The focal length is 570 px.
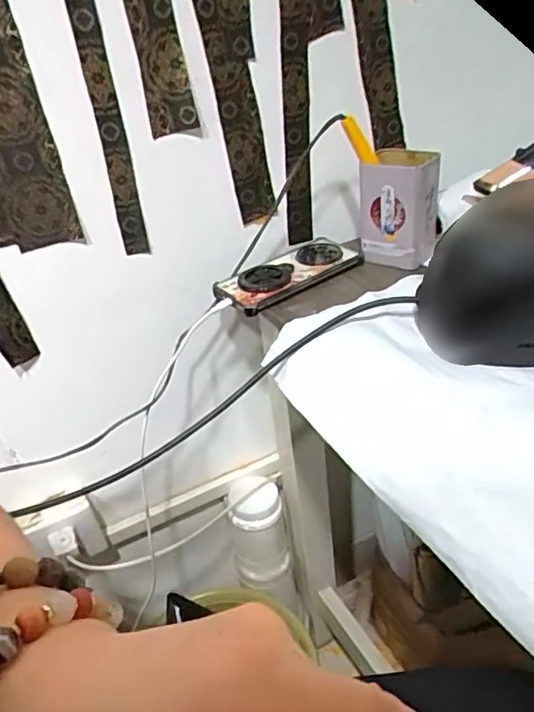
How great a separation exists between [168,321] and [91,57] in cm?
30.5

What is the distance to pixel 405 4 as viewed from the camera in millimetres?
598

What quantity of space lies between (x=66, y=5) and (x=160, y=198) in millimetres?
186

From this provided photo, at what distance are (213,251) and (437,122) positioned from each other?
12.54 inches

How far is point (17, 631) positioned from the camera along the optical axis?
0.208 m

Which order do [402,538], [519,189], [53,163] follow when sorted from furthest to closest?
[402,538] > [53,163] > [519,189]

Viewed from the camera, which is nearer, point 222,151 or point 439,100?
point 222,151

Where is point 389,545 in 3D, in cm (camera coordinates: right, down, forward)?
(17.9, 27.6, 83.2)

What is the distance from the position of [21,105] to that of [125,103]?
93mm

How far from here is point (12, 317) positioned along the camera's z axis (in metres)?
0.598

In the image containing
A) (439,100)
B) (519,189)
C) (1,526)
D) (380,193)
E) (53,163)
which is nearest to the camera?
(1,526)

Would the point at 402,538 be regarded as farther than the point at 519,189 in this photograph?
Yes

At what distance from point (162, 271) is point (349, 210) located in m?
0.242

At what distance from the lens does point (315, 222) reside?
2.293 ft

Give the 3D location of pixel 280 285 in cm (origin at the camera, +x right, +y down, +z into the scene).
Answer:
(1.5, -7.7, 62.3)

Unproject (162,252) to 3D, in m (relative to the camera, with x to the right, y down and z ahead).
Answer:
(-0.116, -0.115, 0.635)

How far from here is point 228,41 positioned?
557 millimetres

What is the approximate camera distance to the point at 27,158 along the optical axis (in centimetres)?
53.5

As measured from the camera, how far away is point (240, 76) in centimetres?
58.8

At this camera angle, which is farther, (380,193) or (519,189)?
(380,193)

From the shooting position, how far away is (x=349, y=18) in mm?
583

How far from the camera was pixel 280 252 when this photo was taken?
693mm
